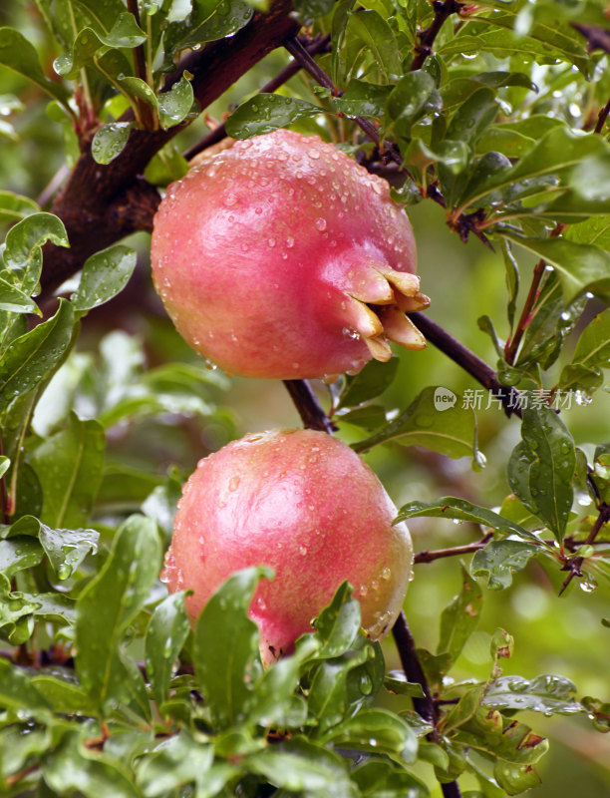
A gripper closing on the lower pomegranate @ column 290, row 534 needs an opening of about 8.2 centimetres.
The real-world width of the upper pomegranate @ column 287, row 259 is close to 8.7 centimetres.
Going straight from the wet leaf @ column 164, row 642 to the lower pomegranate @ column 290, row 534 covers 6.5 centimetres.
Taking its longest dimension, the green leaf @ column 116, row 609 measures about 5.5 centimetres.
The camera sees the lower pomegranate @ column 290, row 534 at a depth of 42.7 centimetres.
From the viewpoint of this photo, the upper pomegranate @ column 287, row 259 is 43.8 centimetres away.
